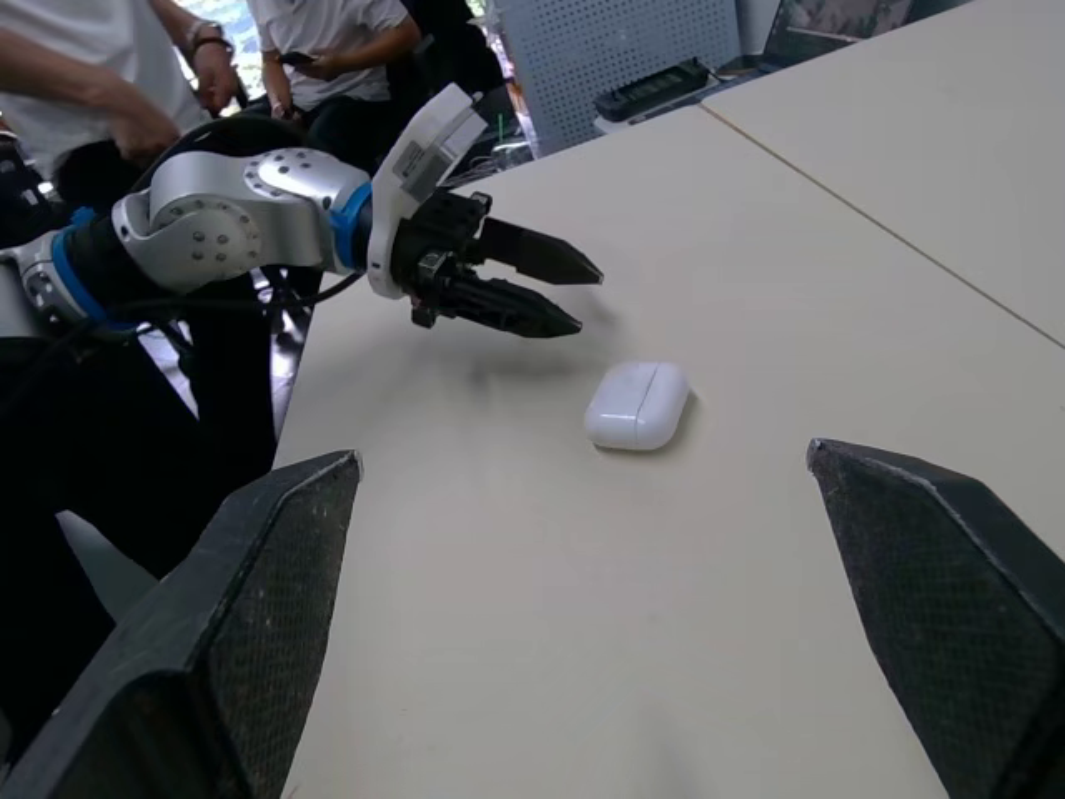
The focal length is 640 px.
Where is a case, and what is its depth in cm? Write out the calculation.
Pixel: (636, 408)
Edges: (591, 402), (683, 410)
Apparent size = √((683 - 591)² + (410 - 402)²) = 92 px
True size ≈ 4.6 cm
Distance from the camera = focal length × true size / apparent size = 640 × 4.6 / 92 = 32.0 cm
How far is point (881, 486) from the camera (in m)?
0.083
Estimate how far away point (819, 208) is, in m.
0.430
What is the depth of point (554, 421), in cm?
35.0
